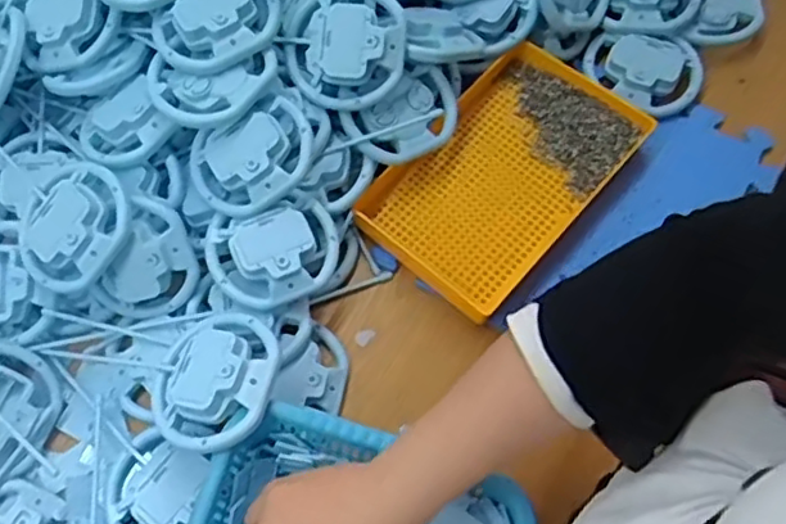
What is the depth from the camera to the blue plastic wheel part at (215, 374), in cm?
53.8
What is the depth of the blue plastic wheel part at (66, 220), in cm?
59.6
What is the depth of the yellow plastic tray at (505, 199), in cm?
66.5
